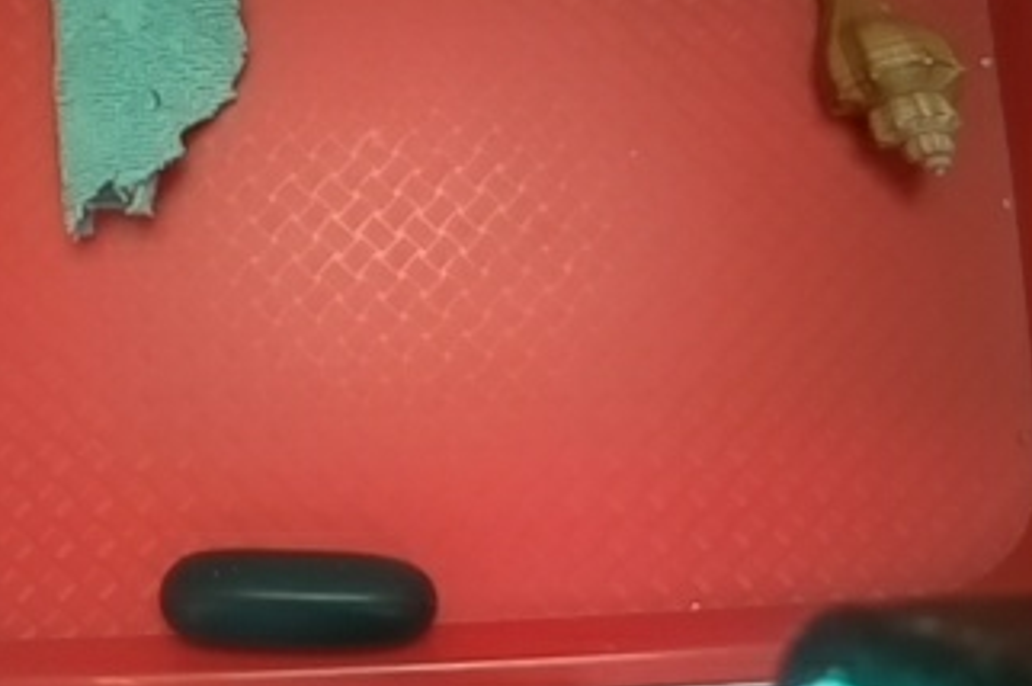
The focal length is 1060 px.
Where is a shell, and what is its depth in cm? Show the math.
Pixel: (889, 52)
Endpoints: (829, 95), (901, 18)
Span in pixels = √((901 − 829)² + (95 − 18)²) = 105 px
Physical span ≈ 2.7 cm
Depth = focal length × physical span / span in pixels = 1060 × 2.7 / 105 = 27.3 cm
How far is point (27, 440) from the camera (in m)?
0.295
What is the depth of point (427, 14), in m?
0.307
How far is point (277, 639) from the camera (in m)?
0.273
